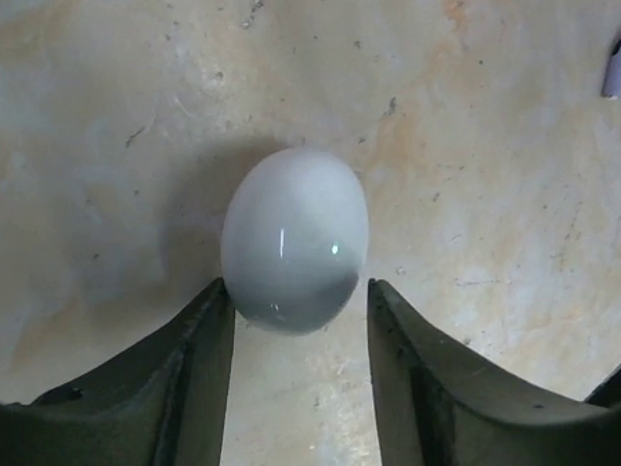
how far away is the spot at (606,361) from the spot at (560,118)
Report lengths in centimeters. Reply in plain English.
The spot at (560,118) and the spot at (606,361) are 14.1 cm apart.
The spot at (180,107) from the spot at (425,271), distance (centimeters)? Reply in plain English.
The estimated distance from the spot at (425,271) to the spot at (180,107) is 10.5 cm.
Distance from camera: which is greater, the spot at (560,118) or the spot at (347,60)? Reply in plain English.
Of the two, the spot at (560,118) and the spot at (347,60), the farther is the spot at (560,118).
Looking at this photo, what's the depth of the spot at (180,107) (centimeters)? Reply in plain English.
The depth of the spot at (180,107) is 13.4 cm.
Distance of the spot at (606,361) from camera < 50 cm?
Yes
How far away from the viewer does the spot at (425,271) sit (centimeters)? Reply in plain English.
The spot at (425,271) sits 19.4 cm from the camera.
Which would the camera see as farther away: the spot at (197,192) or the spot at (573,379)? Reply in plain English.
Of the spot at (197,192) and the spot at (573,379), the one farther from the camera is the spot at (573,379).
